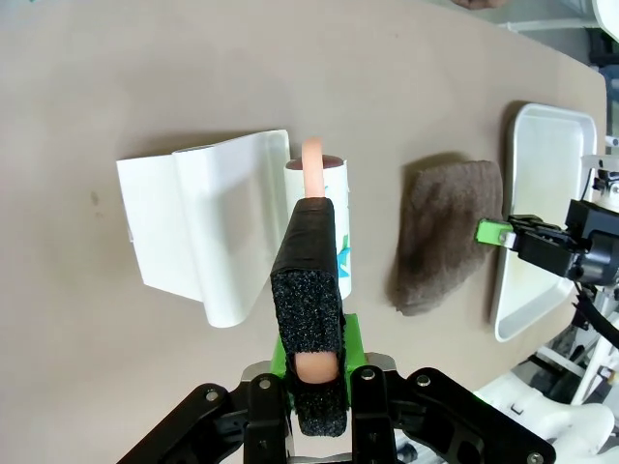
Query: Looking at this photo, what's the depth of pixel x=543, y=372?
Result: I'd estimate 222.0 cm.
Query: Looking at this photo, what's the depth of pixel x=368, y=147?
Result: I'd estimate 32.2 cm.
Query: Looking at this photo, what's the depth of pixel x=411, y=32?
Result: I'd estimate 30.1 cm.
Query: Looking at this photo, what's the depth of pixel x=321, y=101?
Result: I'd estimate 28.7 cm.
